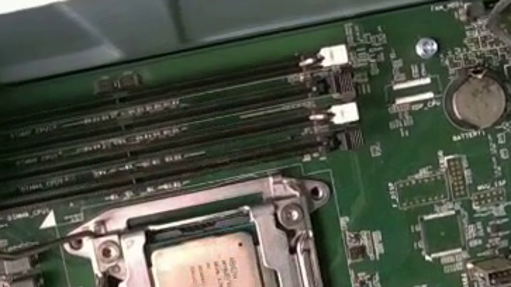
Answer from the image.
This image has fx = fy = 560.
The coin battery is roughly 2.3 cm across.
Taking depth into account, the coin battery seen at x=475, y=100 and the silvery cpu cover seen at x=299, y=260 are 8.9 cm apart.
